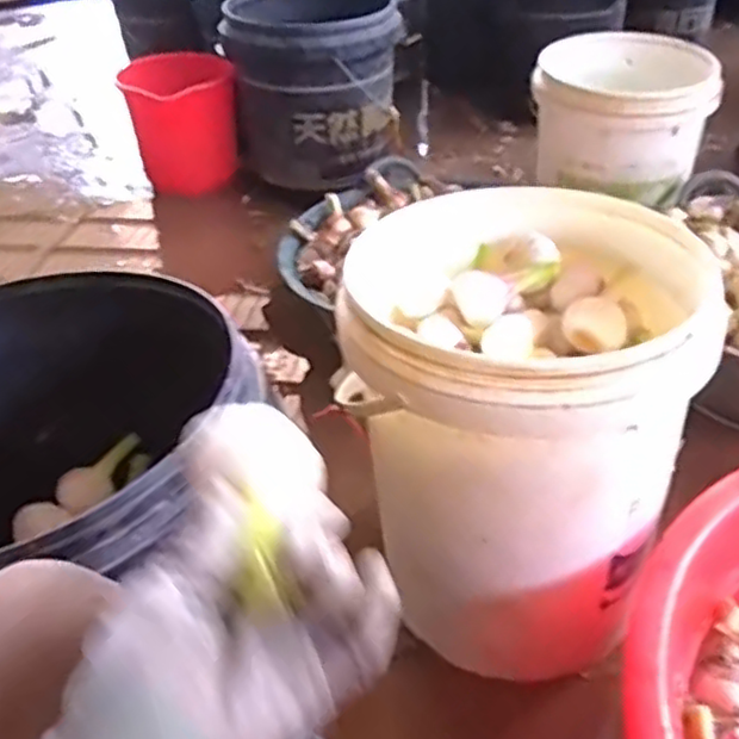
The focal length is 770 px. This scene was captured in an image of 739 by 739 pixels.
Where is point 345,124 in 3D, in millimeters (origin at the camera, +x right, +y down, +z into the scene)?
(-47, -471, 1471)

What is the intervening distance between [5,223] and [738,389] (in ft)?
4.927

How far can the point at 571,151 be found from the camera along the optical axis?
1246mm

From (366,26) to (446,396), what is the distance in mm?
1069

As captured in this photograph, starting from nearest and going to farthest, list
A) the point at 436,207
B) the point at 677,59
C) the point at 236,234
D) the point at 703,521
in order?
the point at 703,521 → the point at 436,207 → the point at 677,59 → the point at 236,234

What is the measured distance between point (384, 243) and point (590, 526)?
313 mm

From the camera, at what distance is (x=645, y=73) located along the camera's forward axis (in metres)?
1.353

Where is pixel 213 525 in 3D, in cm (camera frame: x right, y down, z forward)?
(-6.3, 6.3, 32.0)

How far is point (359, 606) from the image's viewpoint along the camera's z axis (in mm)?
316

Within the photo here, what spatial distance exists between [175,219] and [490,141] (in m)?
0.749

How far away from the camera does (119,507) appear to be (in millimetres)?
447

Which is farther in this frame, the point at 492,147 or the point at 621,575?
the point at 492,147

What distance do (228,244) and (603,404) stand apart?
122.6 cm

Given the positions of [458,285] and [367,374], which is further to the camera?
[458,285]

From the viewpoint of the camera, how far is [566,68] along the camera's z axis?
1305 millimetres

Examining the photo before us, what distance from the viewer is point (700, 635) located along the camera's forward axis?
660 mm

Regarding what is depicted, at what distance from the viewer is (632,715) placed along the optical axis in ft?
1.726

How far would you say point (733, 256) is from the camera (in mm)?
1068

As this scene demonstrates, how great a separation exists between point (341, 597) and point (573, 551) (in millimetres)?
382

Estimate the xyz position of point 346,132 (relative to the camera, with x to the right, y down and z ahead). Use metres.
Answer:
(-0.045, -0.459, 1.484)

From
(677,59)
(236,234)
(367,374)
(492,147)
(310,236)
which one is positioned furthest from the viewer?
(492,147)

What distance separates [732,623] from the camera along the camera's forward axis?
668mm
